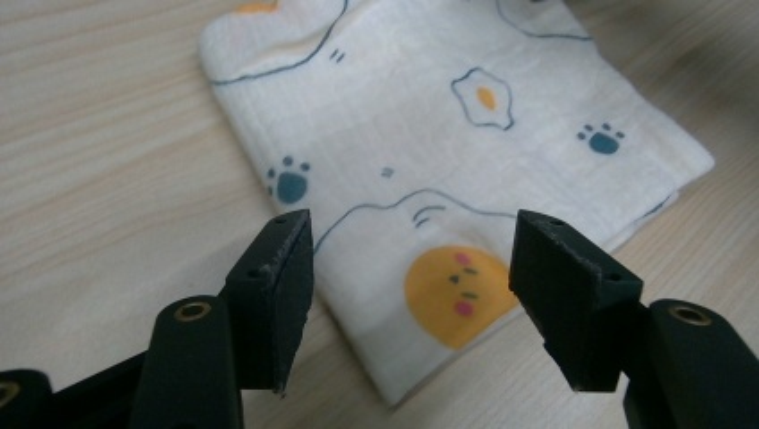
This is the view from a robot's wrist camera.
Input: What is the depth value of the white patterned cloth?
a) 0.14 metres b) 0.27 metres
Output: a) 0.14 metres
